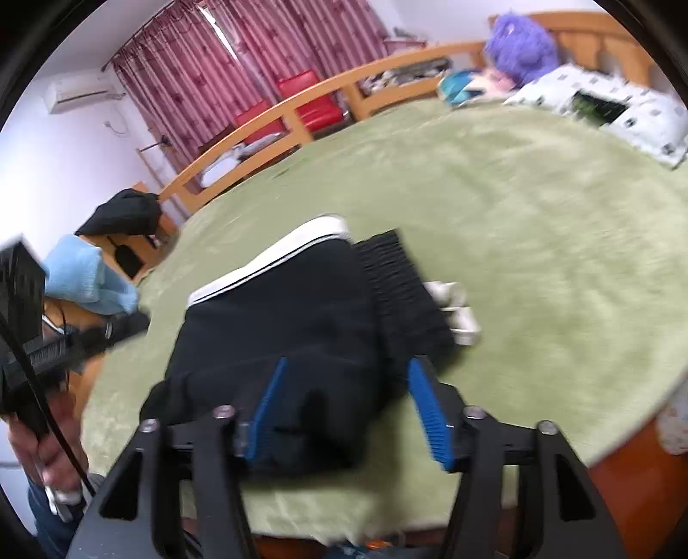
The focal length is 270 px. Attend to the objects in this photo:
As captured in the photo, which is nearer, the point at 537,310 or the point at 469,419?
the point at 469,419

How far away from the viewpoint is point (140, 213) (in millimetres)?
807

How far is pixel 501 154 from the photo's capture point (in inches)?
14.88

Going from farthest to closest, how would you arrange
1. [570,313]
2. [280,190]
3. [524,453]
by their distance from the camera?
[280,190], [570,313], [524,453]

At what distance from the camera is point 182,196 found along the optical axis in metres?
1.082

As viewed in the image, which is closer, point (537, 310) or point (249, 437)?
point (249, 437)

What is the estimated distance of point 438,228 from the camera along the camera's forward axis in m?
0.315

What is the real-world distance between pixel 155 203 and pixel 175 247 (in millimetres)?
233

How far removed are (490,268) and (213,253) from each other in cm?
66.8

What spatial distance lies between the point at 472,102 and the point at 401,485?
1.033 m

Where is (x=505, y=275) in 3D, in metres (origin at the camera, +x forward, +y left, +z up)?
(0.221, -0.149, 0.016)

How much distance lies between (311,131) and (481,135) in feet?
4.948

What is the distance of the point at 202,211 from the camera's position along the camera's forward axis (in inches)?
43.26

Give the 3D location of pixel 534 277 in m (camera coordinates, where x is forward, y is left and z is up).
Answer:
(0.204, -0.173, 0.014)

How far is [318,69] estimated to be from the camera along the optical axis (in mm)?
1701

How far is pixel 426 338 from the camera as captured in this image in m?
0.174

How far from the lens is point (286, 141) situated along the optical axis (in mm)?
1007
